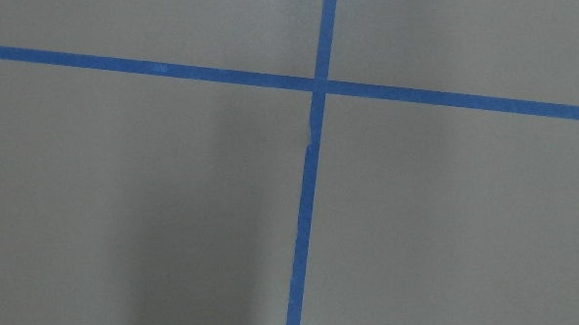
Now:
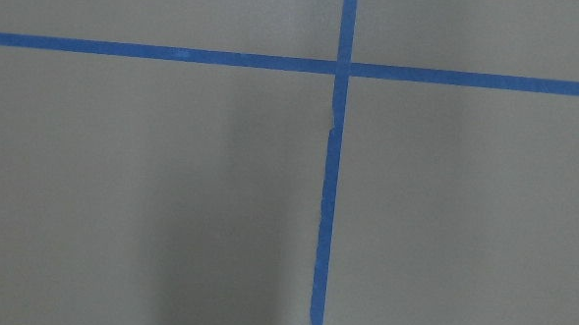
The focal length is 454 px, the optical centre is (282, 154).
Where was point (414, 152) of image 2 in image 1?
[389, 169]
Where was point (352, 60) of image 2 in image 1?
[329, 78]
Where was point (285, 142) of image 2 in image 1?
[262, 158]
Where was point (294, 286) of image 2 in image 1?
[270, 301]
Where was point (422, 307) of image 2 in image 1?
[395, 322]
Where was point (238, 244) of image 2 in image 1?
[214, 260]
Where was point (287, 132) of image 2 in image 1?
[265, 148]
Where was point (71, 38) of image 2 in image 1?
[47, 51]
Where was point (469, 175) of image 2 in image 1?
[442, 192]
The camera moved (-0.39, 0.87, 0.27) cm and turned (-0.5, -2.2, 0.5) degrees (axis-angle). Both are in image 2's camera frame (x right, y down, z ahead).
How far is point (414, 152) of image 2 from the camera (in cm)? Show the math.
Same point in image 1: (389, 169)
Lens distortion: small
Corrected for the turn = (389, 169) rotated by (0.5, 2.2, -0.5) degrees = (408, 164)
Parallax in y = 164 - 152 = 12 px
Pixels from centre = 164 - 154 = 10 px
Depth = (focal length · move down - pixels from centre · move ahead) / parallax = (454 · 0.87 - 10 · 0.27) / 12 = (394.98 - 2.7) / 12 = 392.28 / 12 = 32.7 cm
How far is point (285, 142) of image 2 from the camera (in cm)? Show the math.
Same point in image 1: (262, 158)
Lens distortion: small
Corrected for the turn = (262, 158) rotated by (0.5, 2.2, -0.5) degrees = (279, 154)
Parallax in y = 154 - 142 = 12 px
Pixels from centre = 154 - 154 = 0 px
Depth = (focal length · move down - pixels from centre · move ahead) / parallax = (454 · 0.87 - 0 · 0.27) / 12 = (394.98 - 0) / 12 = 394.98 / 12 = 32.9 cm
